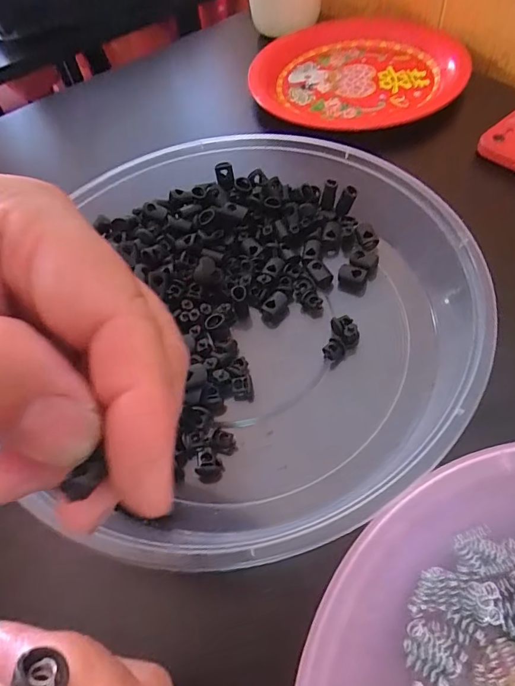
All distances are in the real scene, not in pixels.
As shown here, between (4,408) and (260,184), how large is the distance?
219 millimetres

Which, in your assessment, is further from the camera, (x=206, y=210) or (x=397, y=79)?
(x=397, y=79)

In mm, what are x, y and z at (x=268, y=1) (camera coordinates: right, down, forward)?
(9, -292, 380)

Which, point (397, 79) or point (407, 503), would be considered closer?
point (407, 503)

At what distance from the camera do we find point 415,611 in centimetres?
15.2

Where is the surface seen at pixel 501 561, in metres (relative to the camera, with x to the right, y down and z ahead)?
(0.088, 0.079, 0.160)

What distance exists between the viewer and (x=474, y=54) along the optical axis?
353 mm

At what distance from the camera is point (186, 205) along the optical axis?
264 mm

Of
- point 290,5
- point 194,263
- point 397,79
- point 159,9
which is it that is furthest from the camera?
point 159,9

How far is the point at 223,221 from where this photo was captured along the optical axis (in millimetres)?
261

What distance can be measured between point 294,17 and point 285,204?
26.3 cm

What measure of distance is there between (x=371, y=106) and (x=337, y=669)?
1.150 ft

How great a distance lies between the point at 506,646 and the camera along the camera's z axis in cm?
15.1

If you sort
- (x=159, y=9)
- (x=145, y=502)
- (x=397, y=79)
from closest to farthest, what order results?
(x=145, y=502) < (x=397, y=79) < (x=159, y=9)

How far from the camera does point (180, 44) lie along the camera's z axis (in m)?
0.429

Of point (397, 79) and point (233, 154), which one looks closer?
point (233, 154)

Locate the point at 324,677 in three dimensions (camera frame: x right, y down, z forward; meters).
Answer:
(0.019, 0.097, 0.130)

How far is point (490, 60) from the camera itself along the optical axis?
347 mm

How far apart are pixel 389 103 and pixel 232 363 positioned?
0.253m

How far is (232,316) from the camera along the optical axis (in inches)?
9.29

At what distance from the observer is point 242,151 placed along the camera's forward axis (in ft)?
0.879

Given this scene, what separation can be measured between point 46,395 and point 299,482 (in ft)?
0.417

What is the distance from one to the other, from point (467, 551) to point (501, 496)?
0.075 ft
